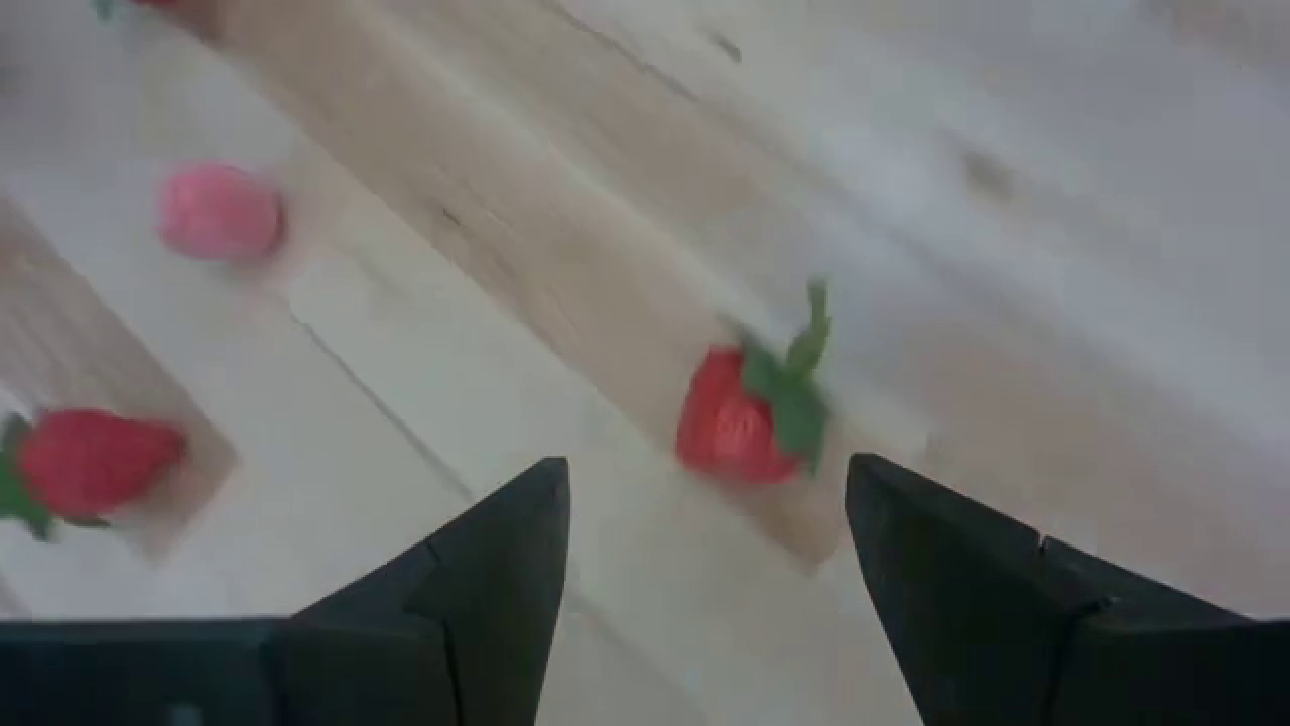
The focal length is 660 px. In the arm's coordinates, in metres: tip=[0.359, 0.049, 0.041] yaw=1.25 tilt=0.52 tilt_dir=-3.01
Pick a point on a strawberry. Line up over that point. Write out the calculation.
Strawberry: pixel (746, 412)
Going straight down, the gripper lands at: (736, 468)
Offset right in the image ≈ 0.002 m
Offset up in the image ≈ 0.012 m
Image right, in the arm's axes = (cos(yaw), sin(yaw)) = (cos(1.25), sin(1.25)) = (0.315, 0.949)
Image up, in the arm's axes = (-sin(yaw), cos(yaw)) = (-0.949, 0.315)
Move = offset right × image right + offset up × image up = 0.002 × (0.315, 0.949) + 0.012 × (-0.949, 0.315) = (-0.011, 0.006) m
Goal = tip + move = (0.359, 0.049) + (-0.011, 0.006) = (0.348, 0.055) m
Length of the move = √((-0.011)² + 0.006²) = 0.013 m
Already lined up (within 0.02 m)? 0.013 < 0.02, so yes
